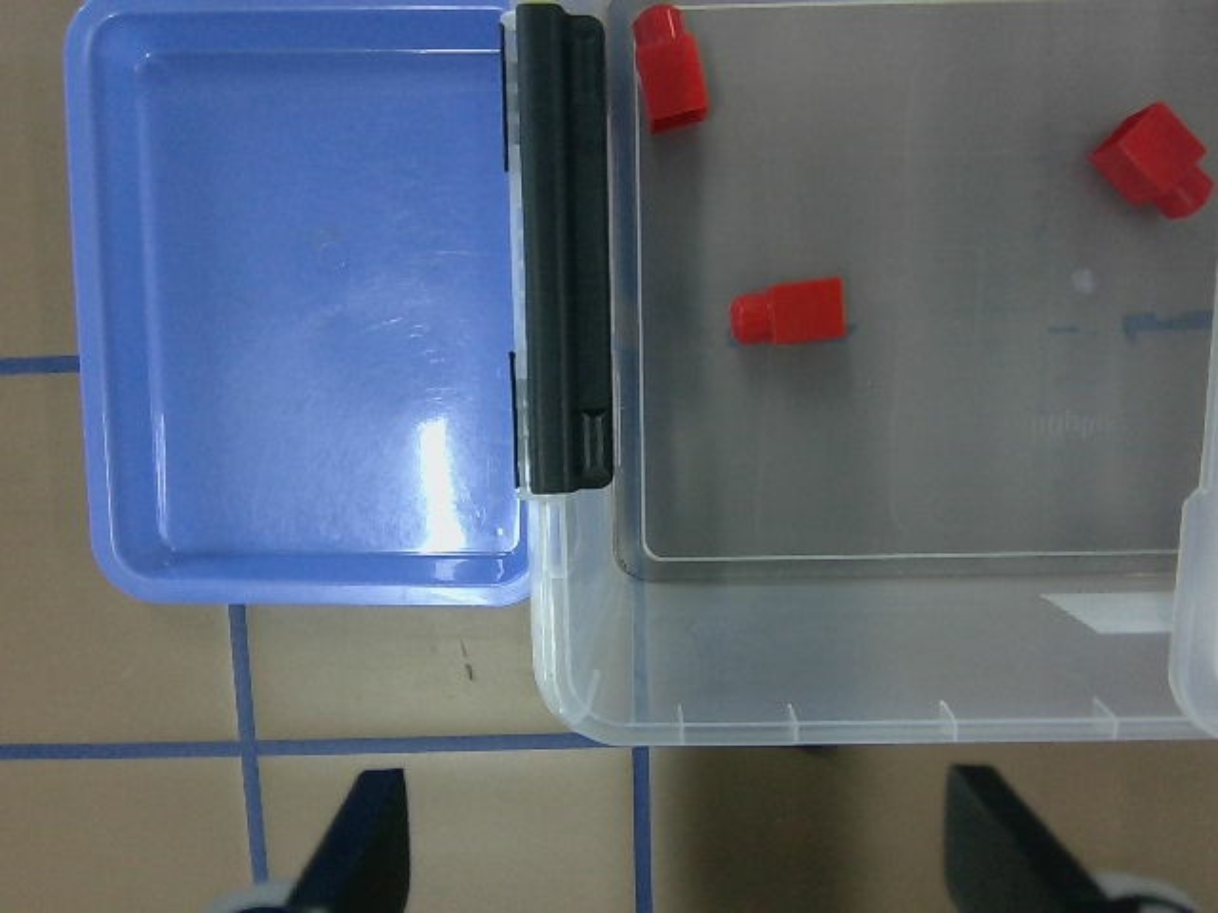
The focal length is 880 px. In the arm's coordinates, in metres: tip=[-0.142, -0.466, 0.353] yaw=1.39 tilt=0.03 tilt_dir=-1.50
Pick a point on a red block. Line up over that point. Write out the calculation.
Red block: at (792, 312)
Where the gripper would land: (652, 491)
Error right in the picture ≈ 0.073 m
Error up in the picture ≈ 0.100 m
Picture right, in the arm's axes = (cos(yaw), sin(yaw)) = (cos(1.39), sin(1.39)) = (0.180, 0.984)
Picture up, in the arm's axes = (-sin(yaw), cos(yaw)) = (-0.984, 0.180)
Move = error right × picture right + error up × picture up = 0.073 × (0.180, 0.984) + 0.100 × (-0.984, 0.180) = (-0.085, 0.090) m
Goal = tip + move = (-0.142, -0.466) + (-0.085, 0.090) = (-0.227, -0.376) m
Distance to move = √((-0.085)² + 0.090²) = 0.124 m
Lined up before moving (within 0.02 m)? 0.124 ≥ 0.02, so no
